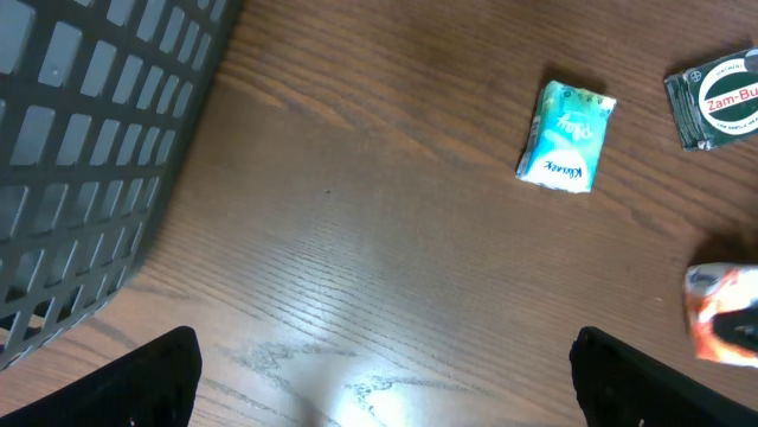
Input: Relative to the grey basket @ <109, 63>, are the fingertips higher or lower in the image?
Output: lower
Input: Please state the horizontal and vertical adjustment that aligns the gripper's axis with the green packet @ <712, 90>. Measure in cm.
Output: 24.8 centimeters to the right / 3.0 centimeters up
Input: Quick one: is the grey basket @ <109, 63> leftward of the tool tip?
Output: yes
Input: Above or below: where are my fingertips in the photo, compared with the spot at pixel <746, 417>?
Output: above
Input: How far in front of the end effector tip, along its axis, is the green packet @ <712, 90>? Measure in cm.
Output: 22.7 centimeters
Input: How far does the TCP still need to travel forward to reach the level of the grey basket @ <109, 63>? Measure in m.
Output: 0.124 meters
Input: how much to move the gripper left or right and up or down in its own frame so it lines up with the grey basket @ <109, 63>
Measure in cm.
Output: 13.0 centimeters to the left / 5.7 centimeters up
